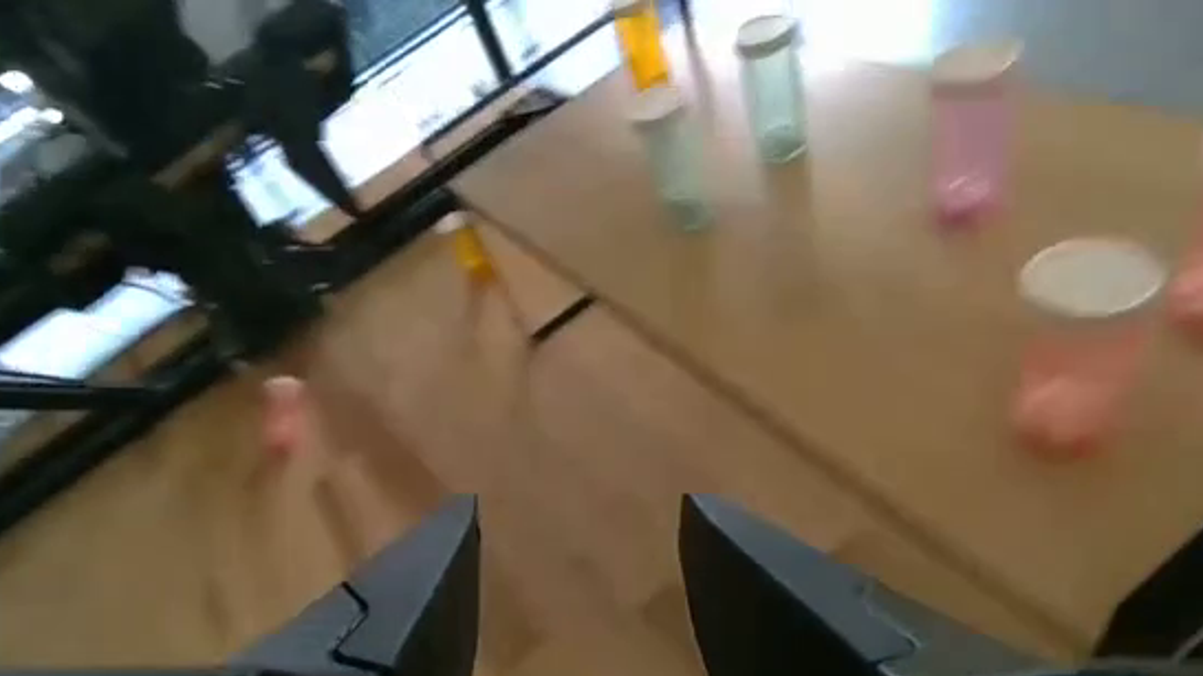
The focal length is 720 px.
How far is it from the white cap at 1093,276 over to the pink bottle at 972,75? ~0.097 meters.
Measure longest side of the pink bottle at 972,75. ~0.061 meters.
